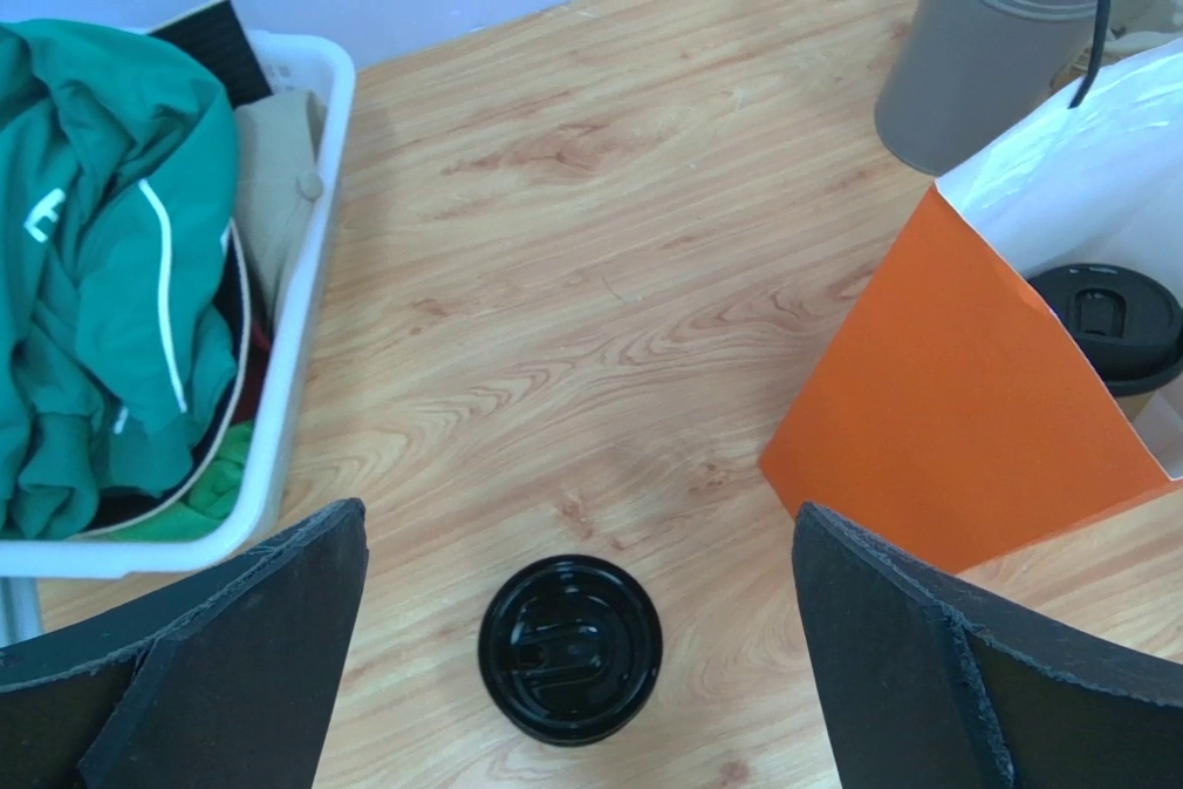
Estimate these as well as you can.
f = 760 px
The horizontal direction the bag at pixel (959, 437) must move in the image to reach the black lid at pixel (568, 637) is left.
The vertical direction in the picture that takes the black lid to the bag at pixel (959, 437) is up.
